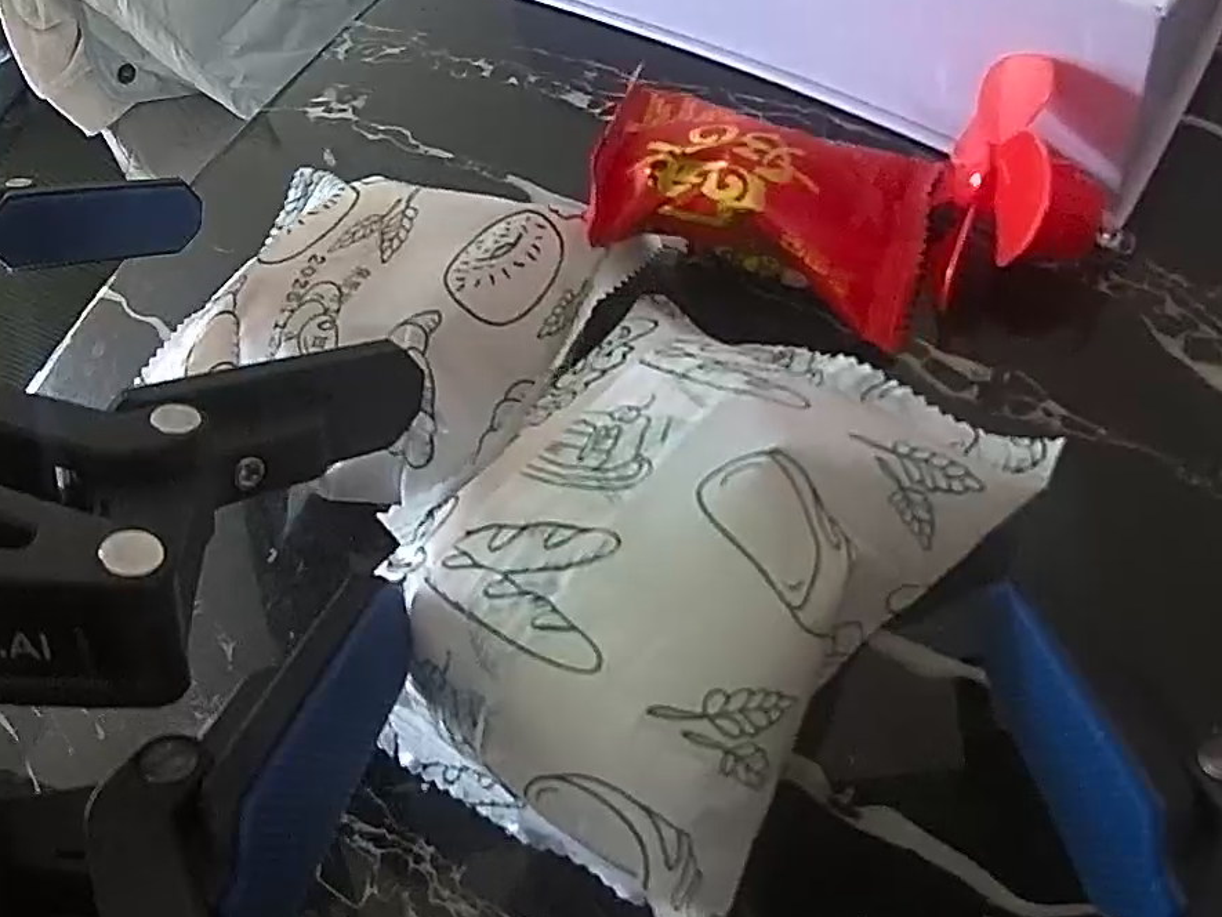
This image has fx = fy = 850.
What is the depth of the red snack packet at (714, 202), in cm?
17.2
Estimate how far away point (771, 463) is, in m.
0.114
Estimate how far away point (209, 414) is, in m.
0.101
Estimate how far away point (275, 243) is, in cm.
16.4
